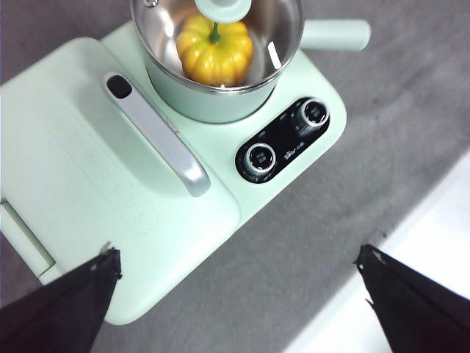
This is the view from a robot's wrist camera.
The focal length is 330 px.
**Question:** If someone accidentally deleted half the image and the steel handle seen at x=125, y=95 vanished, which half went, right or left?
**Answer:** left

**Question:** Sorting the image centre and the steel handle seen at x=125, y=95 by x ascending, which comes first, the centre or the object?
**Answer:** the object

